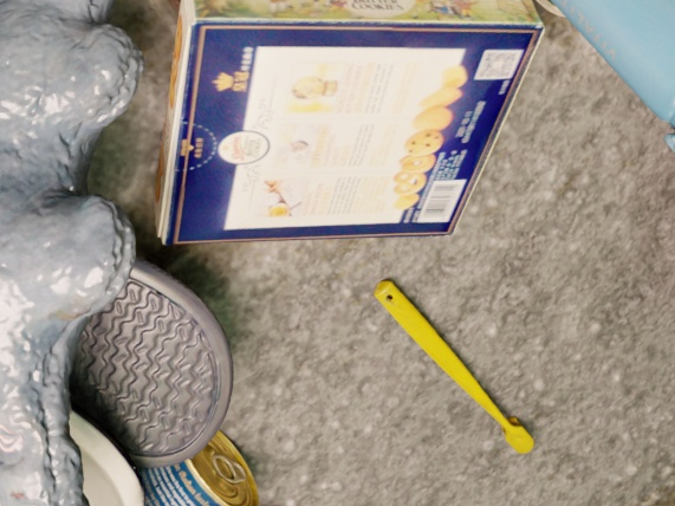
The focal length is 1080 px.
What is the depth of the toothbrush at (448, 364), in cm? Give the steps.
Edge pixels: (377, 283), (530, 450)
Physical span across the view ≈ 15.7 cm
Span in pixels = √((530 - 377)² + (450 - 283)²) = 226 px
Depth = focal length · physical span / span in pixels = 1080 · 15.7 / 226 = 75.0 cm
